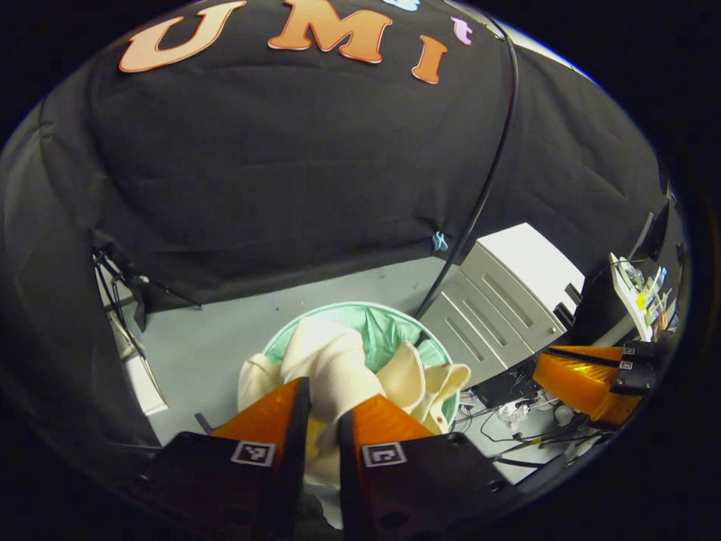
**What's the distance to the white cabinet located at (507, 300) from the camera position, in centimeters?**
approximately 52.5 cm

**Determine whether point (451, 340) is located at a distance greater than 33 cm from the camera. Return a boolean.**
true

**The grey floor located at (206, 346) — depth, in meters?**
approximately 0.763 m

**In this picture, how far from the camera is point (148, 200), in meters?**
approximately 0.463 m

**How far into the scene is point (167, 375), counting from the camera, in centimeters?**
approximately 61.8 cm

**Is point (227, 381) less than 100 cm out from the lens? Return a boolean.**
true

